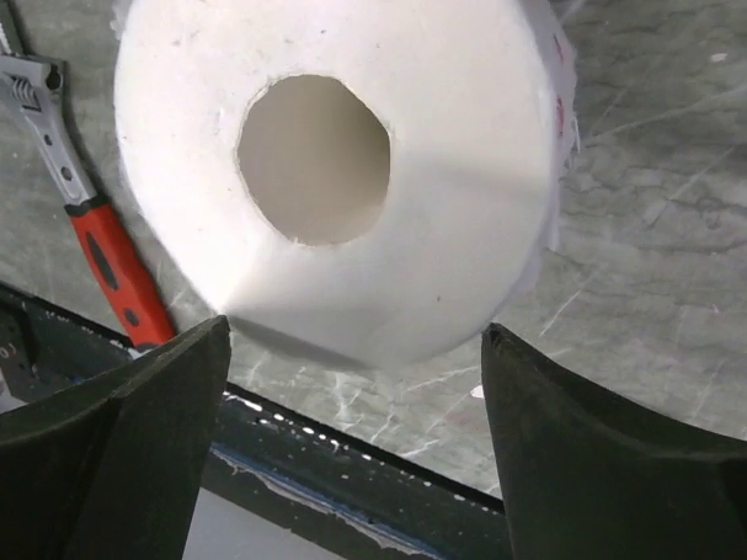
Operator: If grasping right here misses the red-handled wrench at pixel (23, 79), should the retry be further to the right or left in the camera view?
Robot: Left.
Operator: Someone says the plain roll at pixel (346, 129) is farther from the camera than the red-handled wrench at pixel (23, 79). Are they right?
Robot: No.
Operator: In the camera image, which one lacks the other on its right side: the red-handled wrench at pixel (23, 79) or the plain roll at pixel (346, 129)?
Robot: The plain roll.
Operator: Using a heat-style depth colormap where near is light and far is dark, would the plain roll at pixel (346, 129) or the red-handled wrench at pixel (23, 79) be the lighter patch? Answer the red-handled wrench at pixel (23, 79) or the plain roll at pixel (346, 129).
Robot: The plain roll.
